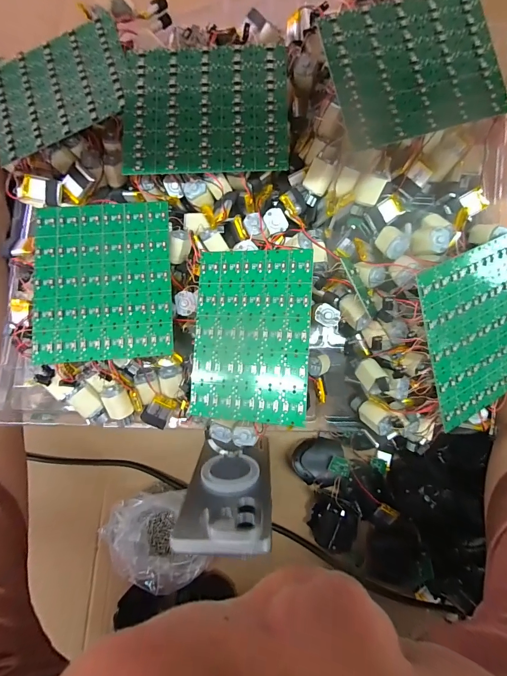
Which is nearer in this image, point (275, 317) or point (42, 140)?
point (275, 317)

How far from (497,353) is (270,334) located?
0.188 meters

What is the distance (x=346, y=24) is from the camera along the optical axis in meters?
0.258

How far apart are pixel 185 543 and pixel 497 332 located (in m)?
0.296

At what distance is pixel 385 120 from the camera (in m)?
0.257

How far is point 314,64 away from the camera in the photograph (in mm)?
275

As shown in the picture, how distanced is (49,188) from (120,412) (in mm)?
203

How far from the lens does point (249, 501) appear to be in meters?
0.289

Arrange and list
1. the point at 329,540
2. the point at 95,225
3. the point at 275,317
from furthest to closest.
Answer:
the point at 329,540 → the point at 95,225 → the point at 275,317

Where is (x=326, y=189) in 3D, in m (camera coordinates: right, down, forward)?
(0.062, -0.126, 0.284)

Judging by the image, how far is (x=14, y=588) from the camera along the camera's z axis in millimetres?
256

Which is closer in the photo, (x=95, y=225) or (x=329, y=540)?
(x=95, y=225)

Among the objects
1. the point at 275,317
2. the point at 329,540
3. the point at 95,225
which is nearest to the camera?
the point at 275,317

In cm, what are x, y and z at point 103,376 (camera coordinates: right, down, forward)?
(-12.4, 3.2, 27.6)

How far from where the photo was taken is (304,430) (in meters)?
0.414

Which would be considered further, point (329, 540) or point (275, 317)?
point (329, 540)

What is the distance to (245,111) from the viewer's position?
26.6cm

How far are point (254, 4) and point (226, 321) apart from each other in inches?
12.89

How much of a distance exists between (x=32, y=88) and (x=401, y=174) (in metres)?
0.329

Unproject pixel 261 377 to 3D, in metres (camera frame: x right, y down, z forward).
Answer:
(0.006, 0.029, 0.249)

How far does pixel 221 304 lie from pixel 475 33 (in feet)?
0.947

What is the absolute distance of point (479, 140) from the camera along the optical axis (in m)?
0.280

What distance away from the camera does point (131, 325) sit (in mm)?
263
